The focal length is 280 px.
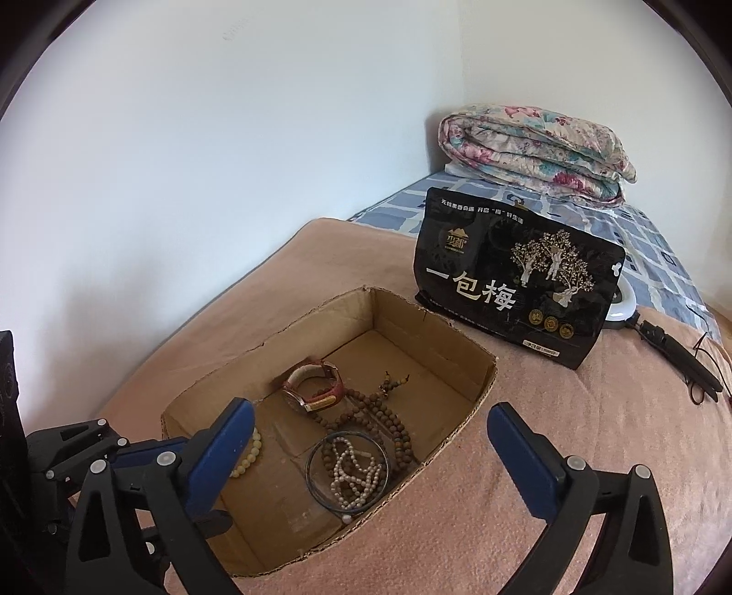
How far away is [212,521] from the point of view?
0.306 ft

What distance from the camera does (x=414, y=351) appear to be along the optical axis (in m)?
0.29

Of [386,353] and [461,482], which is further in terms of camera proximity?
[386,353]

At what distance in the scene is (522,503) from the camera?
0.17 meters

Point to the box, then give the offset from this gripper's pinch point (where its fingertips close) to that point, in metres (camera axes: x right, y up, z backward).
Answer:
(435, 330), offset (0.062, 0.025, -0.130)

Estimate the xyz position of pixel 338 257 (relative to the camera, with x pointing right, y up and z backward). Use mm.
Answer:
(-51, 104, -471)

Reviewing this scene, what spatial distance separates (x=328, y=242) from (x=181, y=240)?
26.1 centimetres

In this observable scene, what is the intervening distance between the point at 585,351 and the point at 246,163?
54.6cm

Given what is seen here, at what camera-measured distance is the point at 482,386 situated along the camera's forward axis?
0.757 feet

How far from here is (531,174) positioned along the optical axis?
76.2 cm

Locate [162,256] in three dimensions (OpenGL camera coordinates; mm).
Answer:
(-298, 90, -322)

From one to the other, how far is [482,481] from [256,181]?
520 millimetres

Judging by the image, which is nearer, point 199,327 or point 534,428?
point 534,428

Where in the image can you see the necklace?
[352,476]

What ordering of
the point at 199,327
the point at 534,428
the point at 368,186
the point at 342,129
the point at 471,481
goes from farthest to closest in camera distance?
the point at 368,186 > the point at 342,129 > the point at 199,327 > the point at 534,428 > the point at 471,481

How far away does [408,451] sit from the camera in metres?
0.21

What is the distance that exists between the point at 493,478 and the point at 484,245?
232 mm

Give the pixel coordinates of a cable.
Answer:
(691, 386)

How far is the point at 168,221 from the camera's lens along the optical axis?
12.25 inches

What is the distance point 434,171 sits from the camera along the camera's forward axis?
1005 mm
